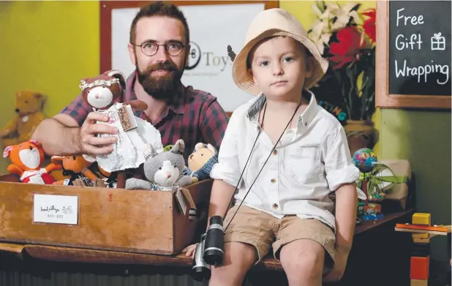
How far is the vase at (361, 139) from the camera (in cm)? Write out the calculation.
Endpoints: (352, 120), (352, 155)
Physical size ≈ 14.3 cm
Size in pixels = 155 − 120 = 35 px
Focal length ≈ 640 px
Depth = focal length × physical size ÷ size in pixels = 640 × 14.3 ÷ 35 = 261.5 cm
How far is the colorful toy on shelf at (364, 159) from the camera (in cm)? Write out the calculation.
Endpoints: (364, 148), (364, 173)
Physical size ≈ 8.0 cm
Size in pixels = 173 − 148 = 25 px
Depth = focal length × physical size ÷ size in pixels = 640 × 8.0 ÷ 25 = 204.8 cm
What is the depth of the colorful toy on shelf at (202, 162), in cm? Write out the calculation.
Endpoints: (210, 144), (193, 181)
Physical size ≈ 12.1 cm
Size in pixels = √((210 − 193)² + (181 − 144)²) = 41 px
Depth = focal length × physical size ÷ size in pixels = 640 × 12.1 ÷ 41 = 188.9 cm
